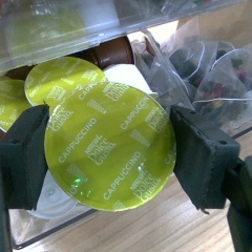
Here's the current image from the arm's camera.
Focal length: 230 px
What depth does the camera see the green-lidded coffee capsule at (110, 144) at?

about 8.1 cm

The green-lidded coffee capsule at (110, 144): how wide?

about 4.8 cm

